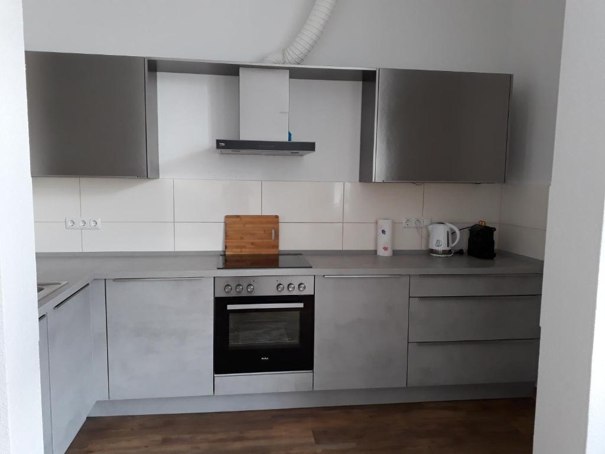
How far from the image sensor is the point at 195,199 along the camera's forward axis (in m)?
3.04

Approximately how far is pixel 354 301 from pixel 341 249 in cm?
58

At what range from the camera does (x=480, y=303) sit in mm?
2801

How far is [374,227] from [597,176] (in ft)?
7.43

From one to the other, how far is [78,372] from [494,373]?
2394 millimetres

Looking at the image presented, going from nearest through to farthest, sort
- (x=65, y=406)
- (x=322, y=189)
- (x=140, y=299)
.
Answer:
(x=65, y=406), (x=140, y=299), (x=322, y=189)

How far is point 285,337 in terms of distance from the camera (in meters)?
2.72

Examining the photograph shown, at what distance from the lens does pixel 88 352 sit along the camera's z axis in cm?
245

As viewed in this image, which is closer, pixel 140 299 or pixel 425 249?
pixel 140 299

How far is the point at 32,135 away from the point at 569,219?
8.67 feet

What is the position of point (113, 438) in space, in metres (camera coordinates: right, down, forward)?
(-1.01, 1.13, 2.45)

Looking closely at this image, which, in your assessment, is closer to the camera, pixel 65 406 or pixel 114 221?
pixel 65 406

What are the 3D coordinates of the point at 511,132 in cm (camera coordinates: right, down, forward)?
(148, -67, 324)

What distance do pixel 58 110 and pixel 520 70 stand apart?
2970mm

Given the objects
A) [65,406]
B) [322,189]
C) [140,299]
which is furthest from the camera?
[322,189]

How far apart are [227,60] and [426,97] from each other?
131 centimetres

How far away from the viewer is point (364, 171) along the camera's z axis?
10.0 ft

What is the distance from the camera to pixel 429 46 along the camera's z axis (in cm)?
318

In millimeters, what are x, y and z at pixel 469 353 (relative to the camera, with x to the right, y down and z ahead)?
(1029, 777, 2824)

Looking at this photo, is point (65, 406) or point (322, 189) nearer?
point (65, 406)

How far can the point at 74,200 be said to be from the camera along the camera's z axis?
9.67 ft

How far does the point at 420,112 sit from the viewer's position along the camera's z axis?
2.85 m

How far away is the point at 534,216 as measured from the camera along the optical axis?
9.86 ft
